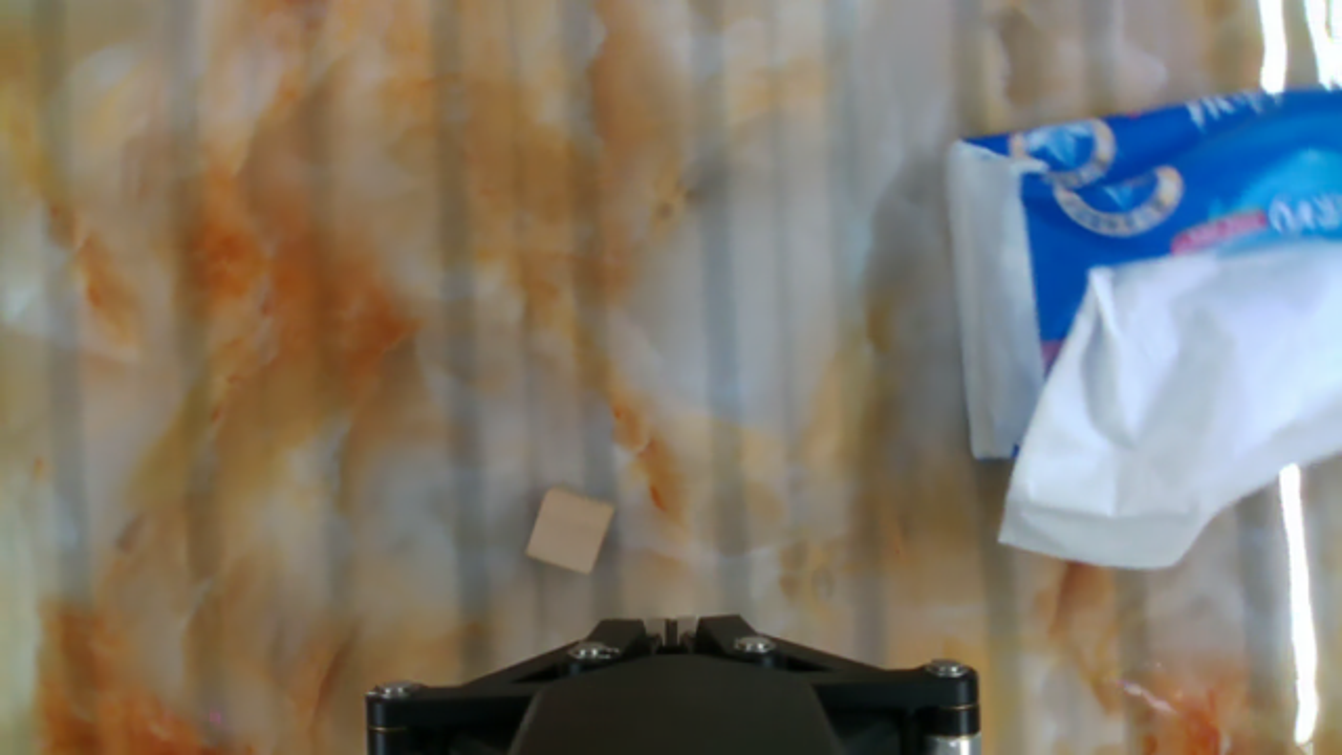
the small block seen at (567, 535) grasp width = 1.9 centimeters
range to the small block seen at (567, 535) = 27.1 centimeters
